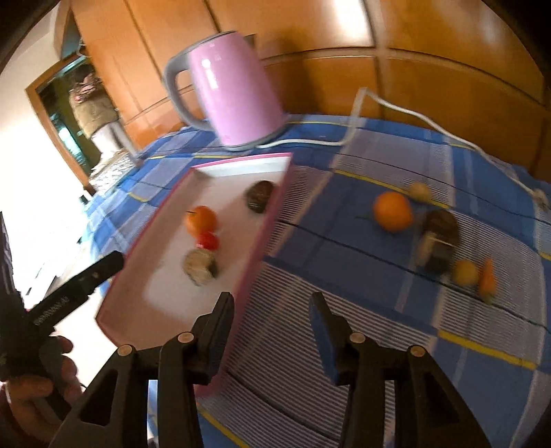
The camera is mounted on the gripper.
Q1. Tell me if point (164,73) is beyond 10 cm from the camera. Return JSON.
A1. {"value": true}

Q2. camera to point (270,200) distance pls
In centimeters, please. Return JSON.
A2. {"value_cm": 23.7}

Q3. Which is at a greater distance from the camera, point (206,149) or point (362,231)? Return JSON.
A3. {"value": "point (206,149)"}

